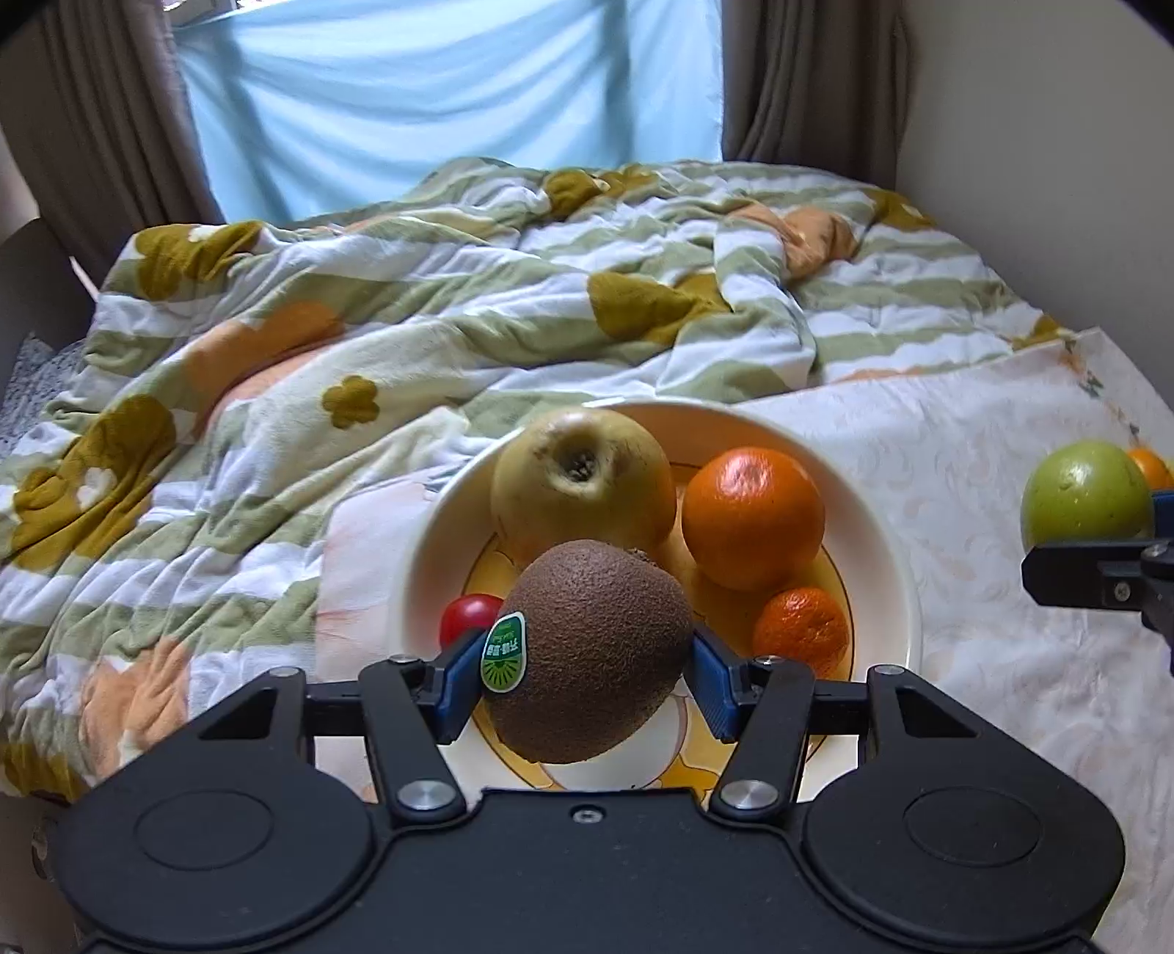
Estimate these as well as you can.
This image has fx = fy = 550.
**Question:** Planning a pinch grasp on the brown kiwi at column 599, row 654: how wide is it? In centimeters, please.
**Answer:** 4.6

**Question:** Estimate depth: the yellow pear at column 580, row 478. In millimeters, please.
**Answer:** 187

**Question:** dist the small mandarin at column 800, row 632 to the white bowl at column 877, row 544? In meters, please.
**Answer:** 0.056

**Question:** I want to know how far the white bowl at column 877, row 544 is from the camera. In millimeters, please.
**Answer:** 194

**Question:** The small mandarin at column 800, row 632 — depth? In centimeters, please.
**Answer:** 17.1

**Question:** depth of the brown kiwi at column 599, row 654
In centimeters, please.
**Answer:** 11.9

